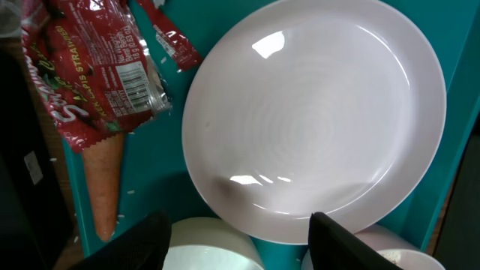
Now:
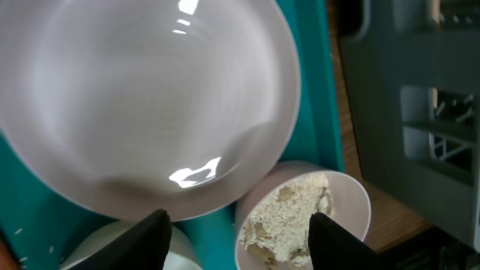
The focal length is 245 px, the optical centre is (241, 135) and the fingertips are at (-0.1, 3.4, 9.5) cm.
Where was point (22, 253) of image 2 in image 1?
[123, 210]
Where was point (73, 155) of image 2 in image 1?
[210, 148]
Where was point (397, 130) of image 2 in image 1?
out of view
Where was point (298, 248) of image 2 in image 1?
out of view
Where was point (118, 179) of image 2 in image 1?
[228, 183]
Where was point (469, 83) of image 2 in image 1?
out of view
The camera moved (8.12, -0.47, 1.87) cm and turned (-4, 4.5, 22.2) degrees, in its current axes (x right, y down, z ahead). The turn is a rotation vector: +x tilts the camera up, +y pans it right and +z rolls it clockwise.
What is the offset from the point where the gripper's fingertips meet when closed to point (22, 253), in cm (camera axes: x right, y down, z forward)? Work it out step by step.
Same point in image 1: (123, 210)
Lens distortion: small
Without the rotation = (123, 210) rotated by (4, -4.5, -22.2) degrees = (137, 237)
Shift in x = 137 - 22 = 115 px
Pixels from centre = 137 - 241 = -104 px
Depth = (focal length × move right - pixels from centre × move ahead) / shift = (245 × 8.12 - (-104) × 1.87) / 115 = (1989.4 - (-194.48)) / 115 = 2183.88 / 115 = 19.0 cm
Right of the camera ≈ -17.2 cm
Down from the camera ≈ 9.2 cm
From the fingertips = (right, down, depth) - fingertips = (-17.2, 9.2, 19.0) - (-0.1, 3.4, 9.5) = (-17.1, 5.8, 9.5) cm
If I closed now, would that point be between the fingertips? no
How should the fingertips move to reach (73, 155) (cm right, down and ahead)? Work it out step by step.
Same point in image 1: (210, 148)
Lens distortion: small
Without the rotation = (210, 148) rotated by (4, -4.5, -22.2) degrees = (195, 146)
Shift in x = 195 - 73 = 122 px
Pixels from centre = 195 - 241 = -46 px
Depth = (focal length × move right - pixels from centre × move ahead) / shift = (245 × 8.12 - (-46) × 1.87) / 122 = (1989.4 - (-86.02)) / 122 = 2075.42 / 122 = 17.0 cm
Right of the camera = (x - centre x) × depth / focal length = (73 - 241) × 17.0 / 245 = -11.7 cm
Down from the camera = (y - centre y) × depth / focal length = (155 - 135) × 17.0 / 245 = 1.4 cm
From the fingertips = (right, down, depth) - fingertips = (-11.7, 1.4, 17.0) - (-0.1, 3.4, 9.5) = (-11.6, -2.0, 7.5) cm
If I closed now, would that point be between the fingertips? no
